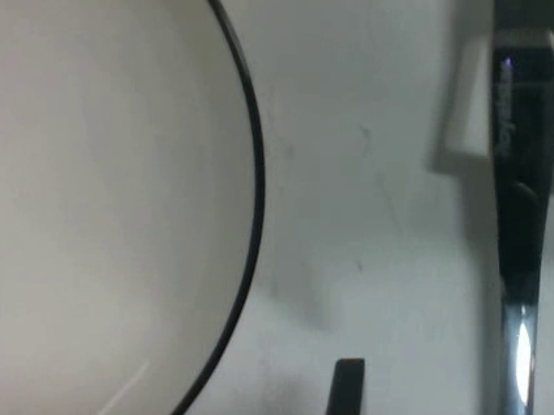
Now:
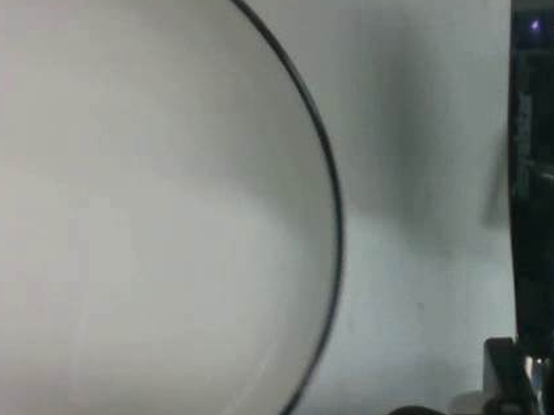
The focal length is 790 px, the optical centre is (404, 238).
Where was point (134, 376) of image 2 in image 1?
[9, 359]
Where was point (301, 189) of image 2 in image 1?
[211, 126]
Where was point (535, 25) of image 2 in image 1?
moved
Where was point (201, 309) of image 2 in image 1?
[91, 275]
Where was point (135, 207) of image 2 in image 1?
[5, 152]
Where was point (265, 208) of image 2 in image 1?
[166, 151]
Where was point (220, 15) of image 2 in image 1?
out of view
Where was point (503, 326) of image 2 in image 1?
[455, 287]
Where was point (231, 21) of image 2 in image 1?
out of view
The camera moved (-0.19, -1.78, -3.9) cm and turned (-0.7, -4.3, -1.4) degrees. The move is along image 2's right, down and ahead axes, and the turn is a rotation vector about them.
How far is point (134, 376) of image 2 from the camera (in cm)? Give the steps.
In image 1: (9, 359)
Lens distortion: too large to triangulate
Depth ≈ 26.4 cm
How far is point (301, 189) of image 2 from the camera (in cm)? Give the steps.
In image 1: (211, 126)
Lens distortion: small
Without the rotation = (211, 126) rotated by (0.7, 4.3, 1.4) degrees = (275, 114)
Disparity in y = 114 - 189 = -75 px
Pixels from centre = 114 - 238 = -124 px
Depth = (focal length * move down - pixels from centre * move ahead) / disparity = (790 * (-1.78) - (-124) * (-3.9)) / (-75) = (-1406.2 - 483.6) / (-75) = -1889.8 / (-75) = 25.2 cm
